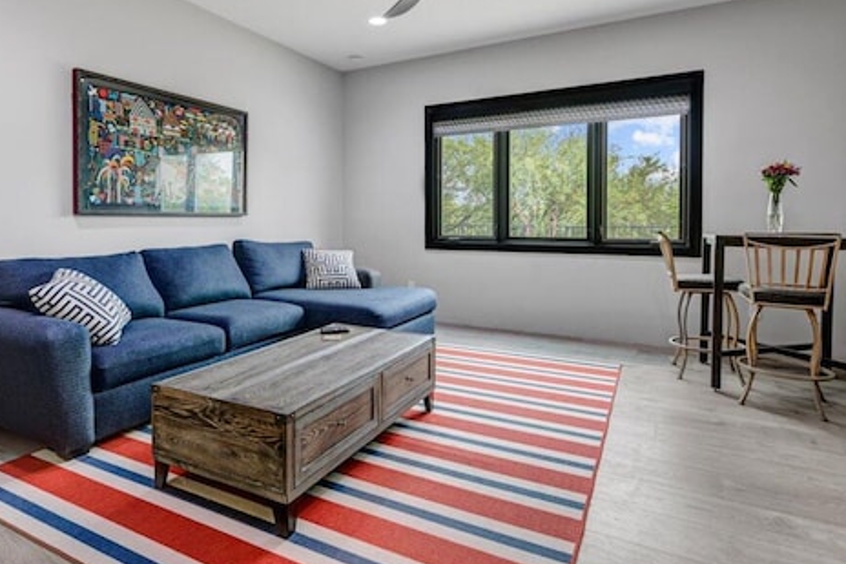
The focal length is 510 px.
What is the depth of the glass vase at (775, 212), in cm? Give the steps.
Edges: (776, 193), (773, 232)
Real span ≈ 24.6 cm
Apparent span = √((776 - 773)² + (232 - 193)²) = 39 px
Depth = focal length × real span / apparent span = 510 × 24.6 / 39 = 321.7 cm
